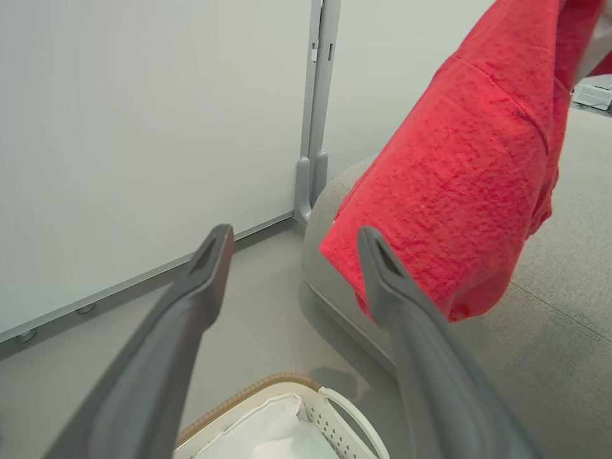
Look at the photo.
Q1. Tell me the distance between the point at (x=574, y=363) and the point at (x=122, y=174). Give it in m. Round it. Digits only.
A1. 0.66

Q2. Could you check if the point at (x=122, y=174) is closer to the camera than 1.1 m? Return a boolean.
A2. True

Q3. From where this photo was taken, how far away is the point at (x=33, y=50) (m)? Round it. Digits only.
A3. 0.35

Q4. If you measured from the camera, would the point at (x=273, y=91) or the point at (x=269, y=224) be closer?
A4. point at (x=273, y=91)

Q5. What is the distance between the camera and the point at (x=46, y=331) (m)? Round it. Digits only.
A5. 0.58

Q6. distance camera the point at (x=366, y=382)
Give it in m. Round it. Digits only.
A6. 0.58

